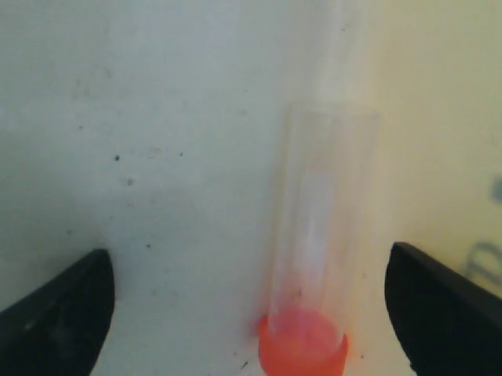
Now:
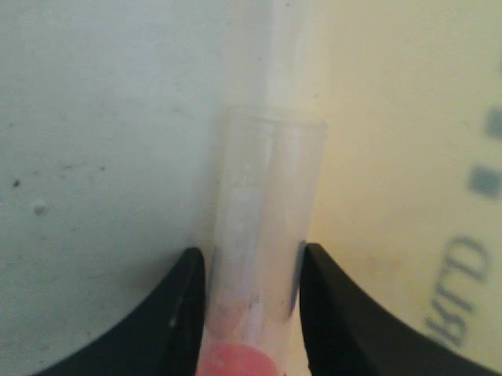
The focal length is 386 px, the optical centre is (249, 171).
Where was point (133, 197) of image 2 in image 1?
[200, 179]
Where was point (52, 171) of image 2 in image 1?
[144, 152]
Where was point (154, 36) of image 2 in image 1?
[229, 53]
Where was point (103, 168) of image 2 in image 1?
[180, 154]
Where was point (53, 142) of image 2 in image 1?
[148, 129]
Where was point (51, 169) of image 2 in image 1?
[143, 151]
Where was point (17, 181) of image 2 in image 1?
[118, 156]
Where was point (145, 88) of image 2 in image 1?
[218, 93]
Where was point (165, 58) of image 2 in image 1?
[236, 70]
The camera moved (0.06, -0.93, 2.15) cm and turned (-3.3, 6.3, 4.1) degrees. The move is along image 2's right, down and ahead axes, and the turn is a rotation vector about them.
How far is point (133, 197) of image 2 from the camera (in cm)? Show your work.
In image 1: (200, 179)
Lens distortion: small
With the camera's turn undone = (200, 179) rotated by (3.3, -6.3, -4.1) degrees = (156, 162)
Disparity in y = 162 - 197 = -35 px
Pixels from centre = 162 - 171 = -9 px
Depth = (focal length * move down - pixels from centre * move ahead) / disparity = (386 * (-0.93) - (-9) * 2.15) / (-35) = (-358.98 - (-19.35)) / (-35) = -339.63 / (-35) = 9.7 cm
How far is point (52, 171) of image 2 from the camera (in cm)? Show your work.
In image 1: (144, 152)
Lens distortion: small
With the camera's turn undone = (144, 152) rotated by (3.3, -6.3, -4.1) degrees = (94, 138)
Disparity in x = 94 - 52 = 42 px
Pixels from centre = 94 - 249 = -155 px
Depth = (focal length * move right - pixels from centre * move ahead) / disparity = (386 * 0.06 - (-155) * 2.15) / 42 = (23.16 - (-333.25)) / 42 = 356.41 / 42 = 8.5 cm
